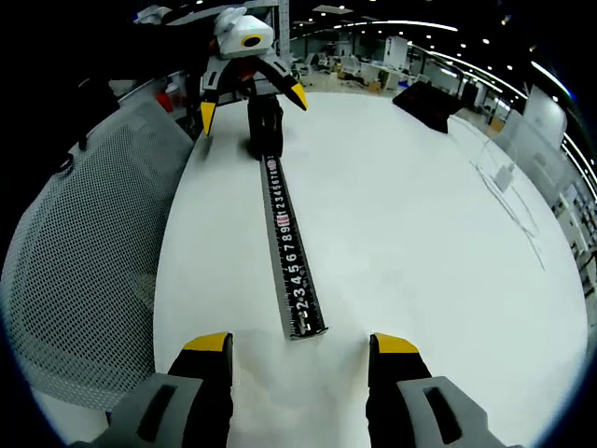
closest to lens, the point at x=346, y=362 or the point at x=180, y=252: point at x=346, y=362
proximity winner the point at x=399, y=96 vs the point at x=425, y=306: point at x=425, y=306
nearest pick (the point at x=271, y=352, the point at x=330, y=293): point at x=271, y=352
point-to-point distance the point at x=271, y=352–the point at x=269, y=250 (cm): 8.7
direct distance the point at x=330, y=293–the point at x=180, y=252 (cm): 14.9
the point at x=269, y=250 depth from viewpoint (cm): 17.4
